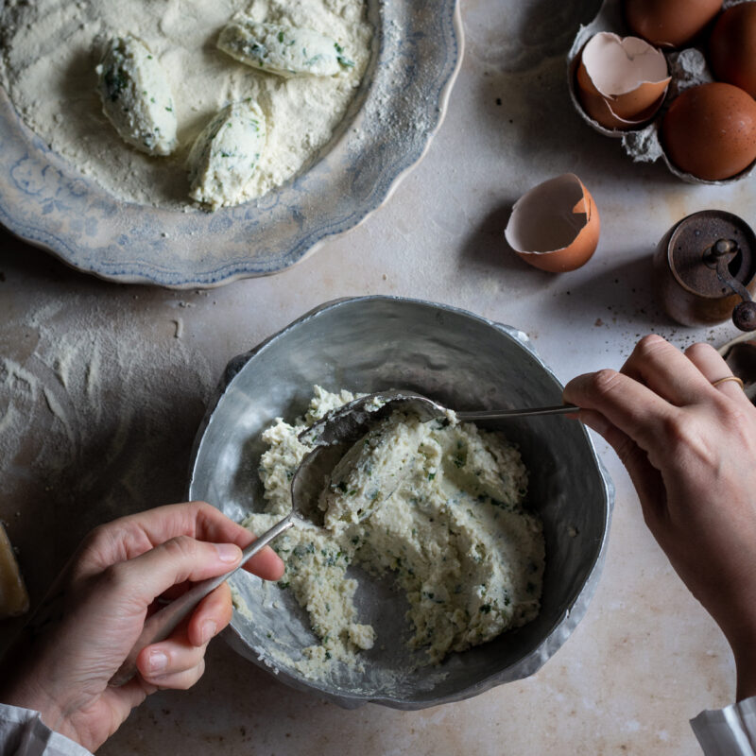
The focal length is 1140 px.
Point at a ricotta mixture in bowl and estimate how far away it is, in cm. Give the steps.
Location: (406, 534)
Edges: (265, 494), (542, 568)
Span in the image = √((542 − 265)² + (568 − 494)²) = 287 px
Real span ≈ 13.5 cm
Depth = focal length × real span ÷ span in the image = 1140 × 13.5 ÷ 287 = 53.6 cm
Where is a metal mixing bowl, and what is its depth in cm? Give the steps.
Location: (455, 382)
Edges: (311, 314), (512, 679)
Span in the image = √((512 − 311)² + (679 − 314)²) = 417 px
Real span ≈ 19.5 cm
Depth = focal length × real span ÷ span in the image = 1140 × 19.5 ÷ 417 = 53.3 cm
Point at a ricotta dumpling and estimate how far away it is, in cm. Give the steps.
Location: (283, 48)
Edges: (219, 36), (353, 63)
Span in the image = √((353 − 219)² + (63 − 36)²) = 137 px
Real span ≈ 6.8 cm
Depth = focal length × real span ÷ span in the image = 1140 × 6.8 ÷ 137 = 56.6 cm
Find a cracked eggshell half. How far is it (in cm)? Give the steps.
Location: (555, 225)
Edges: (533, 266), (579, 180)
Span in the image = √((579 − 533)² + (266 − 180)²) = 98 px
Real span ≈ 5.0 cm
Depth = focal length × real span ÷ span in the image = 1140 × 5.0 ÷ 98 = 58.2 cm
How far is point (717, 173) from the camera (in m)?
0.566
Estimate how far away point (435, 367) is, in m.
0.558
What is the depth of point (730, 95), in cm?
55.4
